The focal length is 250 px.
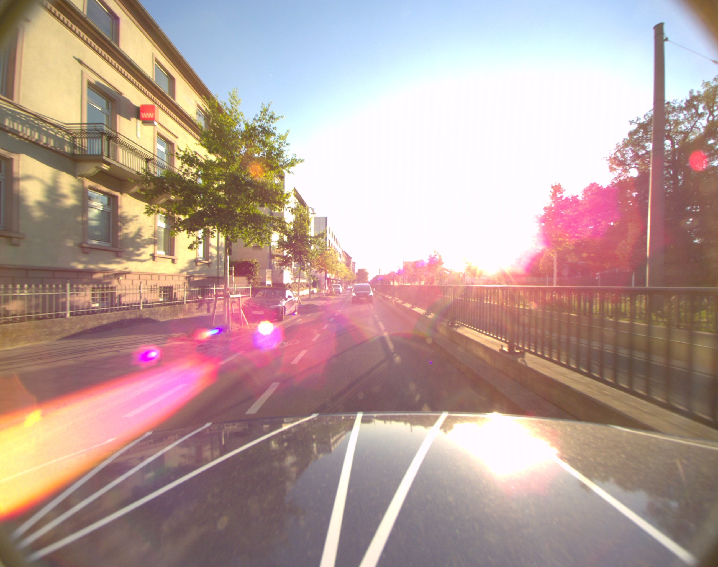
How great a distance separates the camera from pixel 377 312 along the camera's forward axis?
46.6ft

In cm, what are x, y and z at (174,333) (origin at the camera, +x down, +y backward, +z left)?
(149, -803, 592)

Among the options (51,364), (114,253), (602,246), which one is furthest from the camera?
(602,246)

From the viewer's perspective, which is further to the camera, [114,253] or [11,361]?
[114,253]

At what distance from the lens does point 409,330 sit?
8.72 metres

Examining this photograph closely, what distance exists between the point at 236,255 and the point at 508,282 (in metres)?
71.4

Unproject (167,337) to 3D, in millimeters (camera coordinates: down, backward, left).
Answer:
(1505, -7499, 5729)

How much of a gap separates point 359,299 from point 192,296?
37.3ft

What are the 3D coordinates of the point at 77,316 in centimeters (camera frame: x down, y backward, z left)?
(96, -801, 900)

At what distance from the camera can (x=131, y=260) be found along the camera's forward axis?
1027 centimetres

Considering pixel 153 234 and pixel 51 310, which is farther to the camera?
pixel 153 234

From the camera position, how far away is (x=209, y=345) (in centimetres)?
661

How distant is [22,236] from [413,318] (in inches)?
481

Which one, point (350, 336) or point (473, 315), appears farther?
point (350, 336)

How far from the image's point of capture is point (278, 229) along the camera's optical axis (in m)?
8.14

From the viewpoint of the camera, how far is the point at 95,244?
902cm

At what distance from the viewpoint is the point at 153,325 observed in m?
8.89

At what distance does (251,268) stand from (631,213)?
43098 mm

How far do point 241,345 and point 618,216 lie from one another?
1678 inches

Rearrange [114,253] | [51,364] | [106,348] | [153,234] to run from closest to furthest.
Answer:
[51,364] → [106,348] → [114,253] → [153,234]

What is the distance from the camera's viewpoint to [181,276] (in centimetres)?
1313

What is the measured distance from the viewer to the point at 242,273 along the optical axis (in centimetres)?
2070

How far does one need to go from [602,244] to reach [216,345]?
52.5 meters
